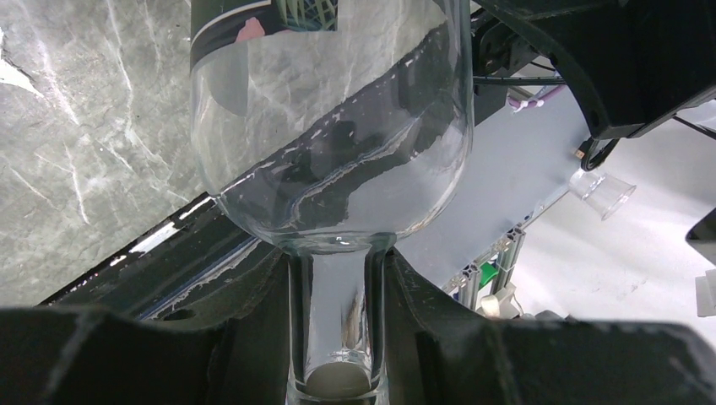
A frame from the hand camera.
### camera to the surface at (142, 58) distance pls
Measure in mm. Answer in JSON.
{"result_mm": 178}

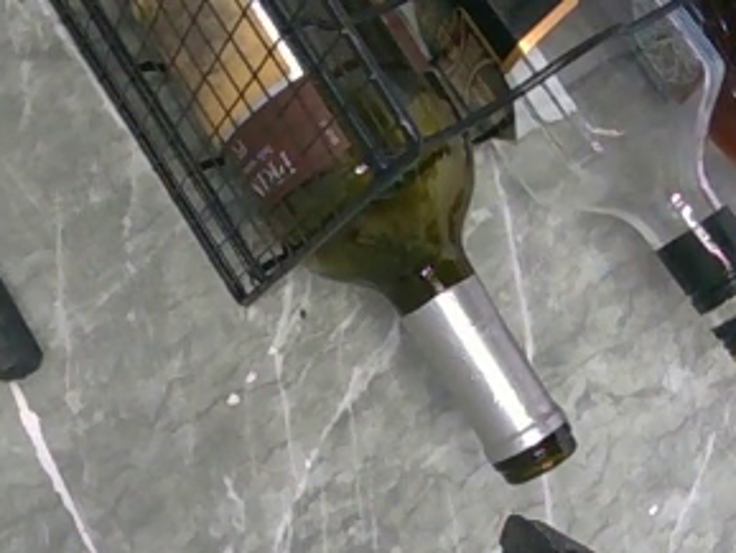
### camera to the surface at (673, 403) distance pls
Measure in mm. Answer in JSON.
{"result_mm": 470}

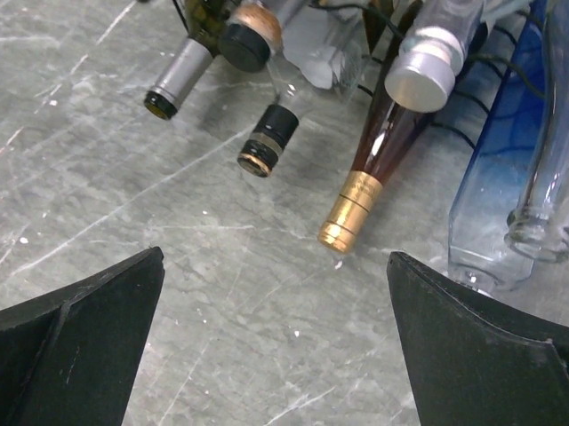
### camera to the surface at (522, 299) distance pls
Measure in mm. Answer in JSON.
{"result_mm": 320}

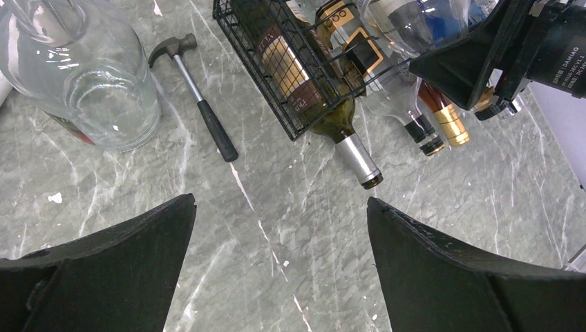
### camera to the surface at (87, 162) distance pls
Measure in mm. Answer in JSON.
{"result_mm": 321}

